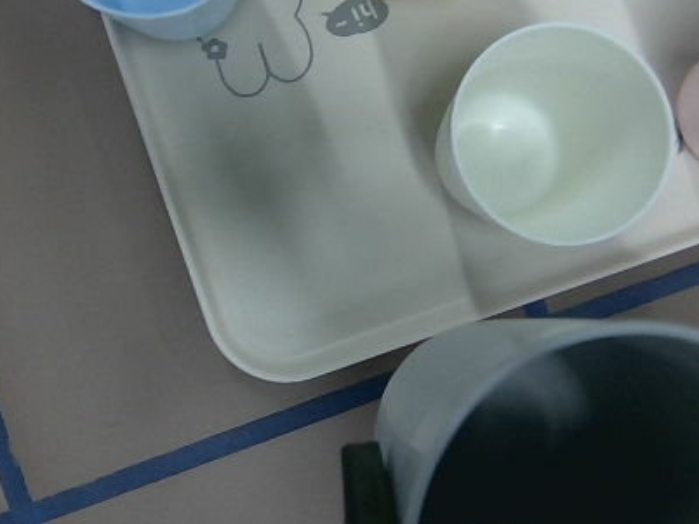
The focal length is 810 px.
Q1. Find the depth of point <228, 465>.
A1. Around 349 mm

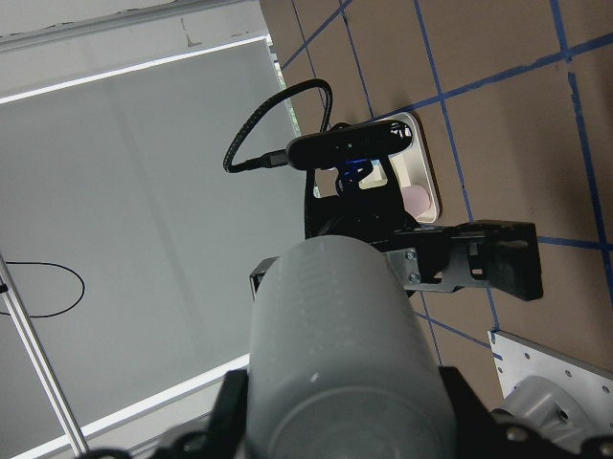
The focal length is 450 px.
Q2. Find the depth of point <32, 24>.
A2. Around 1236 mm

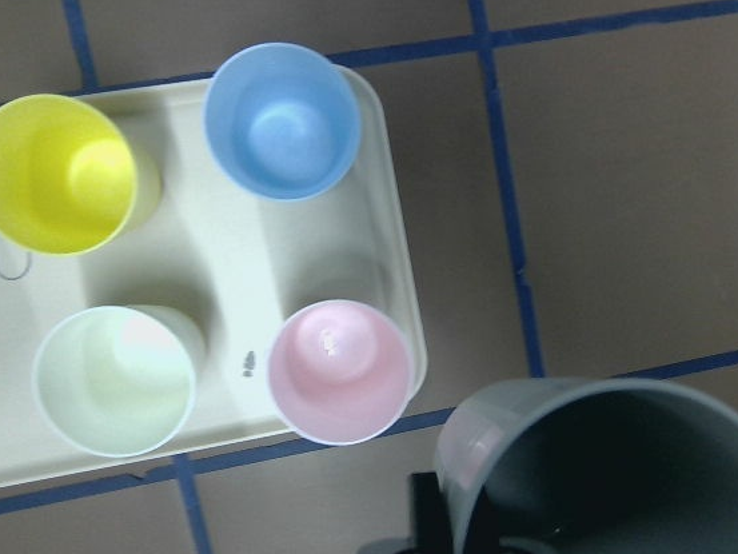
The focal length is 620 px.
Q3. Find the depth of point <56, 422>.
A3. Around 314 mm

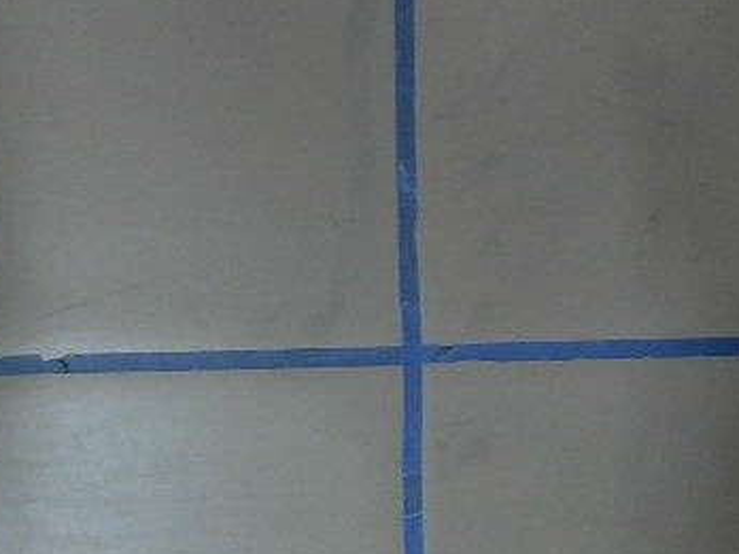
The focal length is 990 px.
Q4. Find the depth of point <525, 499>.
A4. Around 505 mm

